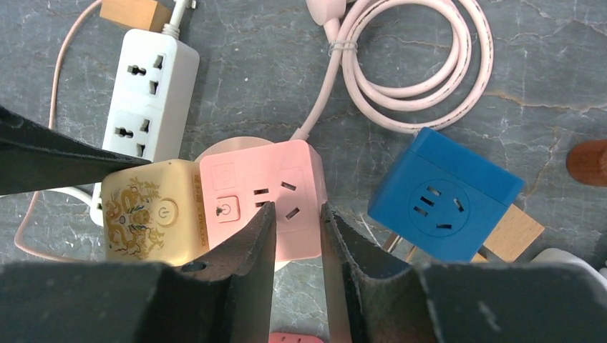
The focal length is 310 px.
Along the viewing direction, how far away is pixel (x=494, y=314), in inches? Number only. 1.2
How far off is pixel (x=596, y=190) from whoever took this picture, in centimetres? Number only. 19.8
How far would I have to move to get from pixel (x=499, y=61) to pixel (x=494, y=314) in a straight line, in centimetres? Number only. 22.9
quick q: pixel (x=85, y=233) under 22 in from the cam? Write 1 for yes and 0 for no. 1
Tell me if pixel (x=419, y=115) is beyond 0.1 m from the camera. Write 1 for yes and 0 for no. 1
